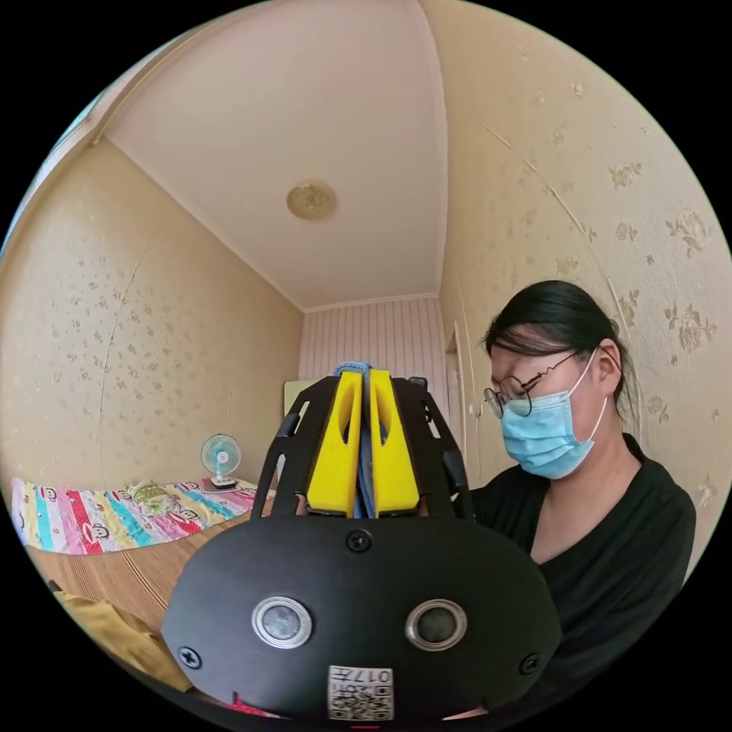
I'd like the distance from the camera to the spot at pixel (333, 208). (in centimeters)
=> 182.8
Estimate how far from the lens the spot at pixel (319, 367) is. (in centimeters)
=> 345.6
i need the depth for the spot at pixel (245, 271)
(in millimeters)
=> 2326
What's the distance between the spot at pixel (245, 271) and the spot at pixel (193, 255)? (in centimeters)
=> 82.3
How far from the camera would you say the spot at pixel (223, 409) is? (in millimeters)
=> 1973
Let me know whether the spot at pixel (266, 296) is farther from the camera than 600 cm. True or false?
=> False.
